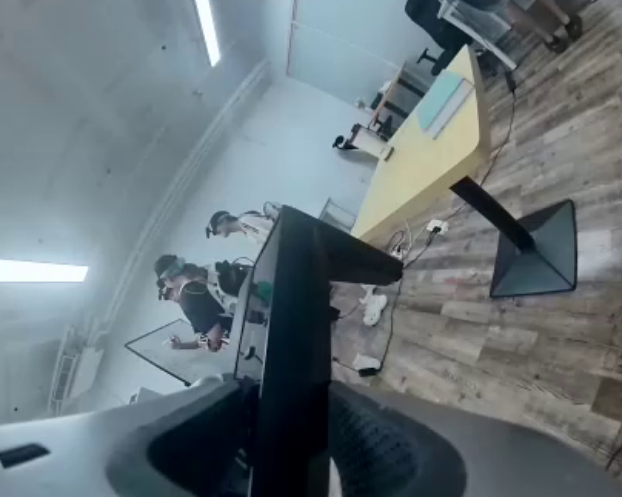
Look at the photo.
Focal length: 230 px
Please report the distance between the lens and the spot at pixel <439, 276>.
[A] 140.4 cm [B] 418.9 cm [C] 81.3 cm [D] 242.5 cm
[A] 140.4 cm
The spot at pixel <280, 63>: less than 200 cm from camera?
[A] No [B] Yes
[A] No
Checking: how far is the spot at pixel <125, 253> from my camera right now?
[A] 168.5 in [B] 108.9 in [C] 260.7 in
[B] 108.9 in
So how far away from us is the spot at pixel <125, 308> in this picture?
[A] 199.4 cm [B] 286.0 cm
[B] 286.0 cm
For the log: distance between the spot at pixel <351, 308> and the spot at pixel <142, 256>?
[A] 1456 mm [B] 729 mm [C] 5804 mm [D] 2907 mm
[D] 2907 mm
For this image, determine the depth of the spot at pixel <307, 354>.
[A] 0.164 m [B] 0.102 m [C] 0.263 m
[B] 0.102 m
